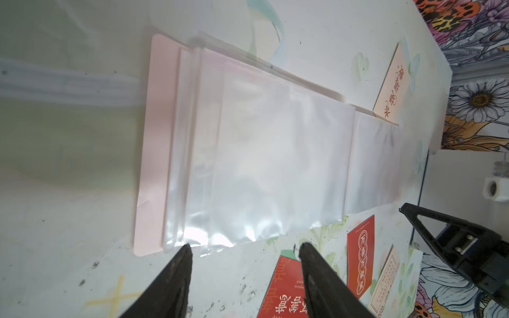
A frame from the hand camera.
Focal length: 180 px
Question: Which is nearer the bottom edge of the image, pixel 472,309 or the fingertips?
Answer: Pixel 472,309.

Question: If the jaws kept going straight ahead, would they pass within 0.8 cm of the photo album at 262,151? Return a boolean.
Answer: False

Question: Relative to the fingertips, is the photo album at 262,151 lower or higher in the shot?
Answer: Higher.

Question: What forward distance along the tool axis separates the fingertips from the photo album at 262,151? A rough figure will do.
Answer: 4 in.

